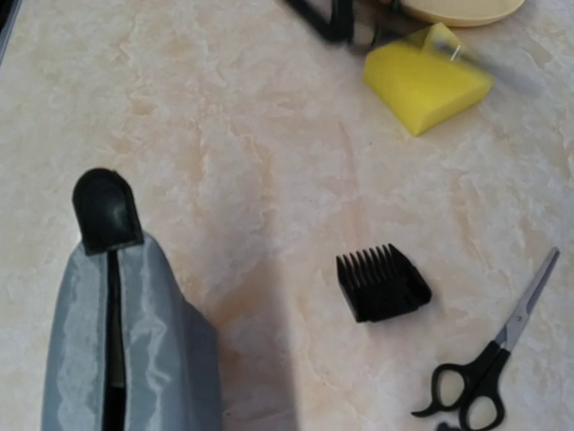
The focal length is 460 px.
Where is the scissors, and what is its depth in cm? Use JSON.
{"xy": [481, 374], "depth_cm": 27.1}
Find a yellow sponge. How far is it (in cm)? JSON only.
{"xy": [425, 87], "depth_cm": 33.2}
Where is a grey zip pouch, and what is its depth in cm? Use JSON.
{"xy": [132, 367], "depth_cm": 18.0}
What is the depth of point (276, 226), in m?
0.313
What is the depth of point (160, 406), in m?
0.174
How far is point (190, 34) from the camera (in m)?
0.387
